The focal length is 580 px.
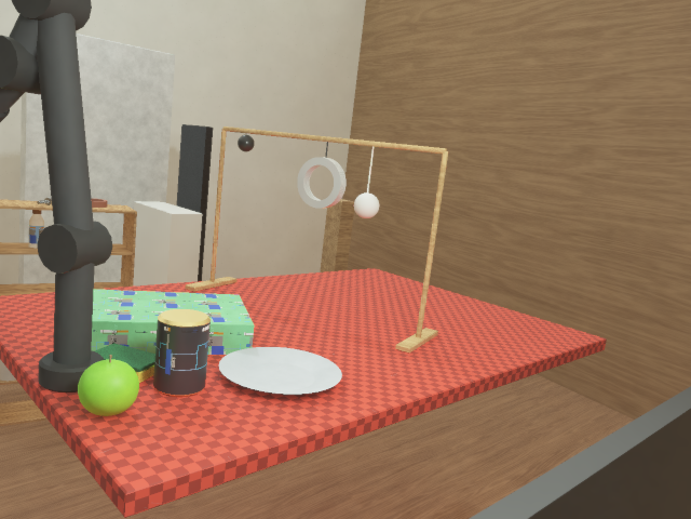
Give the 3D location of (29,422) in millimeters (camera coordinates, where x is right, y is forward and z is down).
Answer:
(-1199, 2161, 617)

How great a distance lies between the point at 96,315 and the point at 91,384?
0.270 meters

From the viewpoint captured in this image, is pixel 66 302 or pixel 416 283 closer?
pixel 66 302

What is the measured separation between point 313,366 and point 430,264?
0.340 metres

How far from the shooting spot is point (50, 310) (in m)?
1.110

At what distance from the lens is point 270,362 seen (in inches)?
38.37

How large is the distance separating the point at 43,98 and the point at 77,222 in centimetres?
16.3

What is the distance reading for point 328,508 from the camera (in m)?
1.877

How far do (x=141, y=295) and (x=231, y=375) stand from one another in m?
0.323

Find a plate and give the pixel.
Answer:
(280, 370)

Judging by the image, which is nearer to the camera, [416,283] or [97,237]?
[97,237]

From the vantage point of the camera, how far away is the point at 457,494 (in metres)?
2.056

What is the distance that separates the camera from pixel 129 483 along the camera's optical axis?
599 mm

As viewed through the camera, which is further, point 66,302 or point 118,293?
point 118,293

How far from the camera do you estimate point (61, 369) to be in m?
0.773

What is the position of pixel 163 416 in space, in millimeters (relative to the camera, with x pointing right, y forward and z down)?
(-238, 750, 206)

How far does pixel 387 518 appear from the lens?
1.867 metres

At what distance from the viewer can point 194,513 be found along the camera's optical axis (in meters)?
1.765

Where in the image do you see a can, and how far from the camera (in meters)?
[181,353], 0.796 meters

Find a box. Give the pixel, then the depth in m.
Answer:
(143, 308), 1.012 m
